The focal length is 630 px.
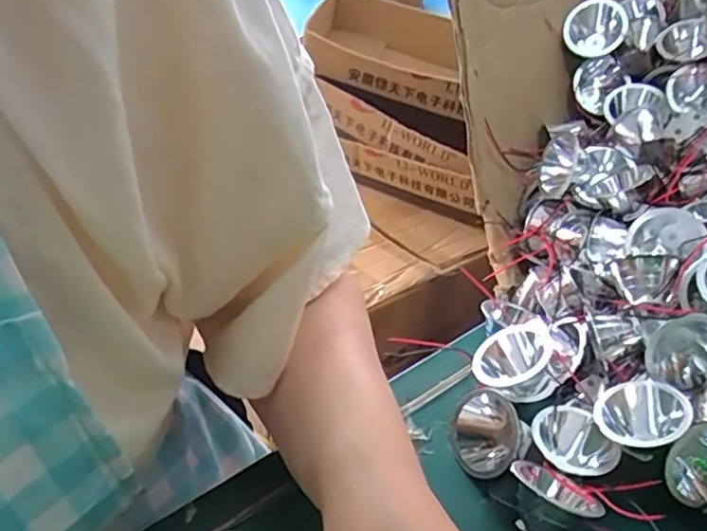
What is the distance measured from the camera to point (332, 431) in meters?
0.217

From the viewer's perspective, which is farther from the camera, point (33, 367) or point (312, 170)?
point (312, 170)

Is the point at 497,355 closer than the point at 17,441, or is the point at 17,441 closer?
the point at 17,441

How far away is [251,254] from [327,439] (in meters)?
0.072

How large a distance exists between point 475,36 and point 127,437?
31.5 centimetres

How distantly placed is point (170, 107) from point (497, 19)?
295 millimetres

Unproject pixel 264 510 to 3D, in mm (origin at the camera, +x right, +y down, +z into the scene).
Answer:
(-41, 113, 287)

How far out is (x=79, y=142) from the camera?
0.572ft

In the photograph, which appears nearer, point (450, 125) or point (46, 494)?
point (46, 494)

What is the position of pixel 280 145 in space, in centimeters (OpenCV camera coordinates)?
(-2.3, -3.8, 20.6)

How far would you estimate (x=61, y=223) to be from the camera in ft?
0.605

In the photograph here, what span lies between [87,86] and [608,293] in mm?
292

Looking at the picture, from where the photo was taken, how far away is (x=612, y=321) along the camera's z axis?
32.8 cm

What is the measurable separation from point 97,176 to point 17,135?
0.068ft

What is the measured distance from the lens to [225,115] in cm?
20.1

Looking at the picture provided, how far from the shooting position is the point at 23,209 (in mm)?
180

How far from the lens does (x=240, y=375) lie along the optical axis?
262 mm

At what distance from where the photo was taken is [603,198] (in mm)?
405

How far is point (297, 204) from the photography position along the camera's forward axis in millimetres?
220

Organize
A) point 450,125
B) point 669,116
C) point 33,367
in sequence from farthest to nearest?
1. point 450,125
2. point 669,116
3. point 33,367

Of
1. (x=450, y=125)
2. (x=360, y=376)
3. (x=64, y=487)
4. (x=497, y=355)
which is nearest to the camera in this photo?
(x=64, y=487)

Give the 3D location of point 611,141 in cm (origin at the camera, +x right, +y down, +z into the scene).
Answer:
(17.7, -8.4, 42.7)
